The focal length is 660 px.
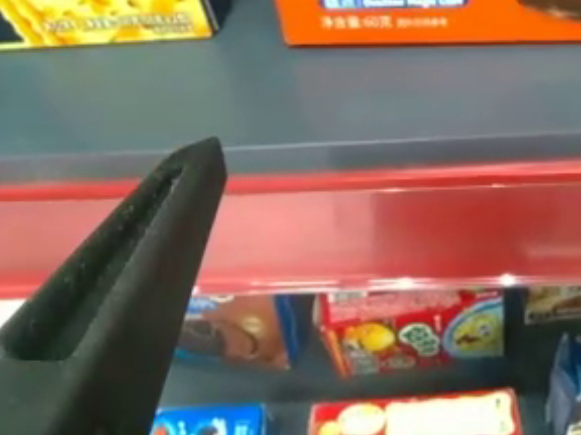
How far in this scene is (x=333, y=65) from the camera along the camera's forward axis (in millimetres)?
230

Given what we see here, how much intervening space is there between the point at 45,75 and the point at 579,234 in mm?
190

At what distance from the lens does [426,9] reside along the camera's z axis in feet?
0.71

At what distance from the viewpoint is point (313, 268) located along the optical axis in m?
0.21

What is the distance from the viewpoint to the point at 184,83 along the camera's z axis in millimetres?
237

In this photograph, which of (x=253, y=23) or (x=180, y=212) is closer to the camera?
(x=180, y=212)

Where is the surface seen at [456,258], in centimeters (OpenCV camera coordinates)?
(5.1, 1.3, 19.9)

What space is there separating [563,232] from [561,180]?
0.68 inches

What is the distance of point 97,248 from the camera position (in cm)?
10.0

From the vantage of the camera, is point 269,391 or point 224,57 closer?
point 224,57

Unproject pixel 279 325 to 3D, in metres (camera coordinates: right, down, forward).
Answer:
(-0.006, 0.086, 0.546)

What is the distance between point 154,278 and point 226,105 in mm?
134

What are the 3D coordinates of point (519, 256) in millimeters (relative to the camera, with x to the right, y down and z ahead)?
(70, 12, 196)

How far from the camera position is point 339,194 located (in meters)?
0.20

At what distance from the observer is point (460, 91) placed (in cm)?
21.1

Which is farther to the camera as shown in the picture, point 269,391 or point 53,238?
point 269,391

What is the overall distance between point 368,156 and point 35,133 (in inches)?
4.31

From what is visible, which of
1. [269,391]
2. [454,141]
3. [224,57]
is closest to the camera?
[454,141]

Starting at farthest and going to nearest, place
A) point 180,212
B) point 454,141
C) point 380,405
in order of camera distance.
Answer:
point 380,405
point 454,141
point 180,212

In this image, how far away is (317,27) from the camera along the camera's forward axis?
22.9 cm

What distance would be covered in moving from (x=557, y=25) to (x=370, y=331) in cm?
35.0

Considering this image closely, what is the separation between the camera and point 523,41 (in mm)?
219

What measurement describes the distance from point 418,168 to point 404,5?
0.188 ft
